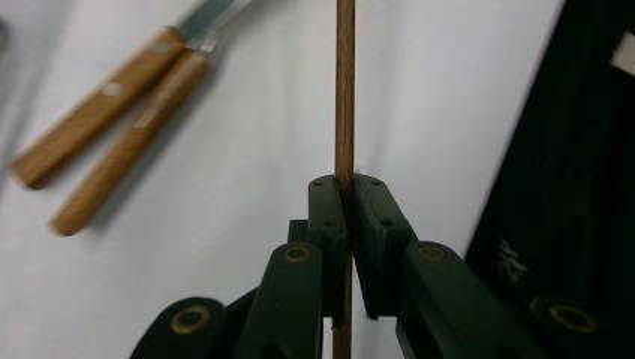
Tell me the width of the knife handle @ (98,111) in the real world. Close to 1.5 centimeters.
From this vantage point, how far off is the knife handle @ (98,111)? The depth is 14.4 centimeters.
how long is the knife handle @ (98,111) I'd put the knife handle @ (98,111) at 9.8 centimeters.
